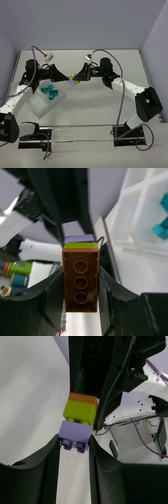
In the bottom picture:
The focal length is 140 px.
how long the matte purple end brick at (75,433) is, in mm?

Maybe 31 mm.

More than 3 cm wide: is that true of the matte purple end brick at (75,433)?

No

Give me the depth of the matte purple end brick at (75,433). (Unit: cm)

13.8 cm.

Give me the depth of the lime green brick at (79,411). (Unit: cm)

The depth is 15.0 cm.

